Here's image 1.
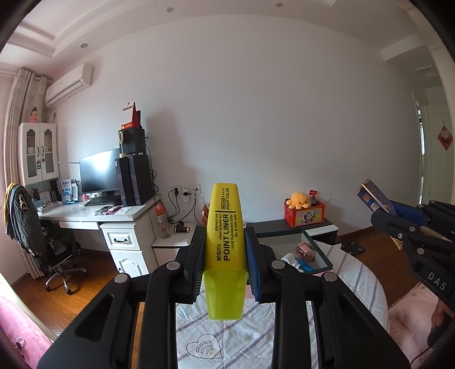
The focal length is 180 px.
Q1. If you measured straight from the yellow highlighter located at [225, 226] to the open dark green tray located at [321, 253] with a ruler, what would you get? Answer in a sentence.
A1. I get 0.43 m.

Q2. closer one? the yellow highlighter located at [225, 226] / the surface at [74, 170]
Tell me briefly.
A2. Should be the yellow highlighter located at [225, 226].

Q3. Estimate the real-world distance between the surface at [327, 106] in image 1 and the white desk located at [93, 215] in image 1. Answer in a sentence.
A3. It's about 2.24 m.

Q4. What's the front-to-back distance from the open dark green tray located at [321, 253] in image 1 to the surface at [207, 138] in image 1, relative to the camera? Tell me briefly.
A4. Approximately 1.02 m.

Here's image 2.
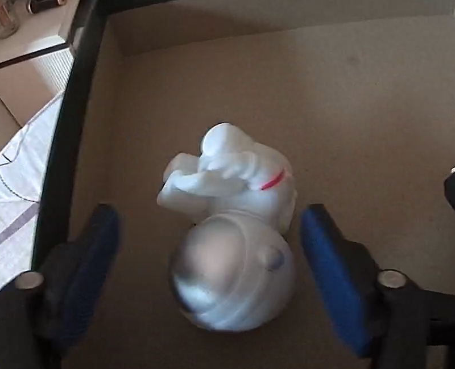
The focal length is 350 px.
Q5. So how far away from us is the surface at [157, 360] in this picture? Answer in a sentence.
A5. That's 0.13 m.

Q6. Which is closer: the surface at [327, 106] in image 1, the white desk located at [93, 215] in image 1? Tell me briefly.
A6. Looks like the white desk located at [93, 215] in image 1.

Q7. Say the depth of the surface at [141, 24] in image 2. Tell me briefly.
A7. Maybe 0.21 m.

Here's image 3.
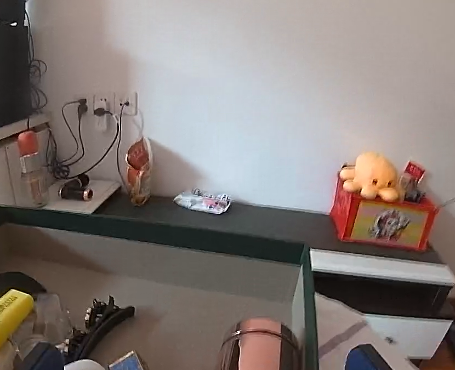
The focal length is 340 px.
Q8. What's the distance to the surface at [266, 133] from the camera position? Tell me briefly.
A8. 1.16 m from the camera.

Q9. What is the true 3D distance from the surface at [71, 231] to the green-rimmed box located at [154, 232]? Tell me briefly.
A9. Approximately 0.08 m.

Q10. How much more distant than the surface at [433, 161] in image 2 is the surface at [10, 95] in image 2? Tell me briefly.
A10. Just about 0.71 m.

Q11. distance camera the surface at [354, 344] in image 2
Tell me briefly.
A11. 0.07 m, roughly.

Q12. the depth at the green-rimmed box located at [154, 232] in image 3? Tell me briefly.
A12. Around 0.25 m.

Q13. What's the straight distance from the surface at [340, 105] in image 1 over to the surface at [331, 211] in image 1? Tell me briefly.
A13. 1.12 m

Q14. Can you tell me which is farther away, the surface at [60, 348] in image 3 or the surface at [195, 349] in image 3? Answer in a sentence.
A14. It's the surface at [195, 349] in image 3.

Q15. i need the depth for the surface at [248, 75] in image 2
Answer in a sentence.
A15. It's roughly 0.21 m from the lens.

